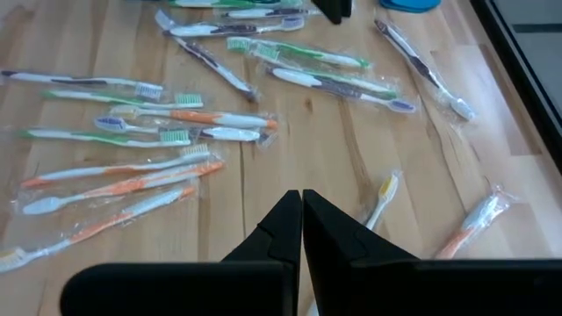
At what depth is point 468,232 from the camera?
0.28 m

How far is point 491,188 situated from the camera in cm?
31.0

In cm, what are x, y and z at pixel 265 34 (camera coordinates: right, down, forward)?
(-1.9, -16.3, 38.2)

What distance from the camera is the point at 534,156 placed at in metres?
0.33

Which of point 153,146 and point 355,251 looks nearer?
point 355,251

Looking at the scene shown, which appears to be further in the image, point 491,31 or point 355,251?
point 491,31

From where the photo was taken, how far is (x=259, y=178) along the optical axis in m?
0.30

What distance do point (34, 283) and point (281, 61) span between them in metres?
0.34

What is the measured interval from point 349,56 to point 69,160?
34.4 centimetres

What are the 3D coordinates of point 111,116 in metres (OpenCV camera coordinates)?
(-0.187, -0.044, 0.315)

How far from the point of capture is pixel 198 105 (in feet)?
1.08

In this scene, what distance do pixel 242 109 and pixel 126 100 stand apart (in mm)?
133

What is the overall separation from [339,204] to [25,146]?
33.6 centimetres

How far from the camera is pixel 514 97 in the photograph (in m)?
0.36

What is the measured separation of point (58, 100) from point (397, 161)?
1.283 feet

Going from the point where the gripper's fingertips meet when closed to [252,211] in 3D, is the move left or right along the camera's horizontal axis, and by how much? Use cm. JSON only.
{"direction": "left", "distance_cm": 3.8}

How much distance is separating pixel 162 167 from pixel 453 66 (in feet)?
1.27

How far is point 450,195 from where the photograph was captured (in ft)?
1.00

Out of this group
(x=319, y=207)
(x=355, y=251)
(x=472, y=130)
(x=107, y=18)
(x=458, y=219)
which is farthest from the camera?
(x=107, y=18)

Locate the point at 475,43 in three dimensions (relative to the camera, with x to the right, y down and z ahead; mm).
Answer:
(277, -159, 400)

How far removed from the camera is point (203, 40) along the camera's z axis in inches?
14.70

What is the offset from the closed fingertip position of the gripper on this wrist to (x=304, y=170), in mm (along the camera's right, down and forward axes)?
(15, -3, 198)

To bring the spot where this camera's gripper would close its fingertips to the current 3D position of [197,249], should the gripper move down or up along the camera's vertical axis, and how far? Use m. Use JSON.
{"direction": "down", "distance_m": 0.070}

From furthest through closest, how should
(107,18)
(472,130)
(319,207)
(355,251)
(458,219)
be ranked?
(107,18)
(472,130)
(458,219)
(319,207)
(355,251)

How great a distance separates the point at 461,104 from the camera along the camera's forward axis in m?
0.34

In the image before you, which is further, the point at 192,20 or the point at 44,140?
the point at 192,20

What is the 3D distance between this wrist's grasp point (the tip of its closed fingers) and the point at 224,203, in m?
0.19
